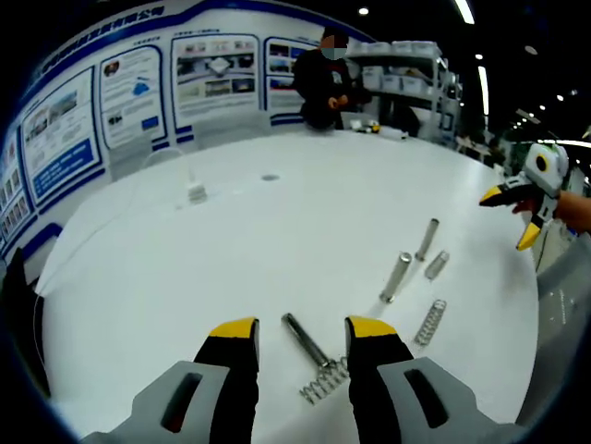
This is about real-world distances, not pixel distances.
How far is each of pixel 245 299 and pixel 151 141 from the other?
200.5cm

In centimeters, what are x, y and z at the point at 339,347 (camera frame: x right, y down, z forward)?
(3.3, 10.0, 13.8)

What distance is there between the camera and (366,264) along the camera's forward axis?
218 millimetres

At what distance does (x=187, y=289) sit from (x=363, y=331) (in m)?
0.18

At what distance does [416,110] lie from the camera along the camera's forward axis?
1816 millimetres

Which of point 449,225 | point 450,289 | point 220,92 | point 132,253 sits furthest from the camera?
point 220,92

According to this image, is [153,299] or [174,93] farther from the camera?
[174,93]

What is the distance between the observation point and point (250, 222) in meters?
0.29

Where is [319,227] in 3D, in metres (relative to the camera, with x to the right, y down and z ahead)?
(0.029, 0.000, 0.278)

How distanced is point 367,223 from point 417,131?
2341 mm

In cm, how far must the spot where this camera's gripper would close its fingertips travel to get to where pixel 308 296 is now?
6.9

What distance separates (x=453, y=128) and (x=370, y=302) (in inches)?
152.70

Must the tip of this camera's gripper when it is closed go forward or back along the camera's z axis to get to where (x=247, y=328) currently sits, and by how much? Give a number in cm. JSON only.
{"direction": "back", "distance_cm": 2.6}

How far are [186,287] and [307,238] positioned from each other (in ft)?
0.53

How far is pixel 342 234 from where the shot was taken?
26.3 centimetres

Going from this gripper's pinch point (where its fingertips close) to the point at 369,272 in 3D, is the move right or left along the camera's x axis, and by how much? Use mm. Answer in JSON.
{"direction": "right", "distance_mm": 76}

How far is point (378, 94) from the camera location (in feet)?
7.16

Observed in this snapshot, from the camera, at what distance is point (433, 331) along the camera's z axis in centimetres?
13.3

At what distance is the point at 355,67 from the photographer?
2.28m

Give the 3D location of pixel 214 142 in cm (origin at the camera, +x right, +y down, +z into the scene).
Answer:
(-41.9, -41.6, 84.9)

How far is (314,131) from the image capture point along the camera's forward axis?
3.479ft

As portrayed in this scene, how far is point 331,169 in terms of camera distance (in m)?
0.48

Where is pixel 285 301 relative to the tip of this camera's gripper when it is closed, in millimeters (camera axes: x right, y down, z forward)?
(-16, 13, 63)

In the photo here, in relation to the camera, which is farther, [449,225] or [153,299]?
[449,225]

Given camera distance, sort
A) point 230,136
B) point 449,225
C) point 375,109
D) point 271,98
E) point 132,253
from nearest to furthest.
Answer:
point 132,253 → point 449,225 → point 230,136 → point 271,98 → point 375,109

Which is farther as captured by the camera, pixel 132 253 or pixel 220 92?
pixel 220 92

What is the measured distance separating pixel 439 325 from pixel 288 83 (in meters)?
2.52
